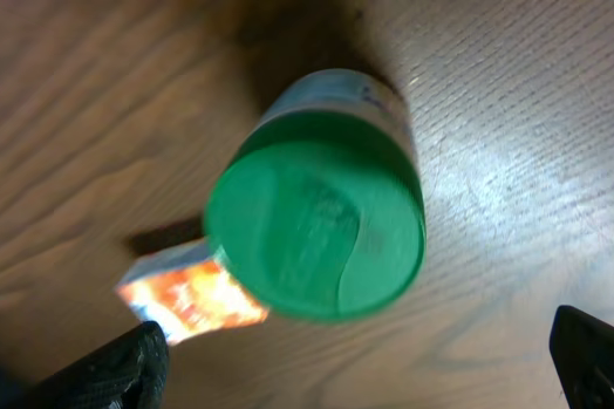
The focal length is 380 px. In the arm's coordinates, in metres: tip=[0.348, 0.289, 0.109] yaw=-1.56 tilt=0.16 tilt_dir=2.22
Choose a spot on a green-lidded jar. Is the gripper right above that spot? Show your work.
Green-lidded jar: pixel (315, 230)
Where the gripper would land: (361, 279)
Gap right in the image: about -0.014 m
Gap up in the image: about 0.017 m
Image right, in the arm's axes = (cos(yaw), sin(yaw)) = (cos(-1.56), sin(-1.56)) = (0.011, -1.000)
Image up, in the arm's axes = (-sin(yaw), cos(yaw)) = (1.000, 0.011)
Move = gap right * image right + gap up * image up = -0.014 * (0.011, -1.000) + 0.017 * (1.000, 0.011) = (0.017, 0.014) m
Target = tip + move = (0.348, 0.289) + (0.017, 0.014) = (0.365, 0.303) m
Distance to move = sqrt(0.017^2 + 0.014^2) = 0.022 m
Lined up (within 0.02 m)? 0.022 >= 0.02, so no
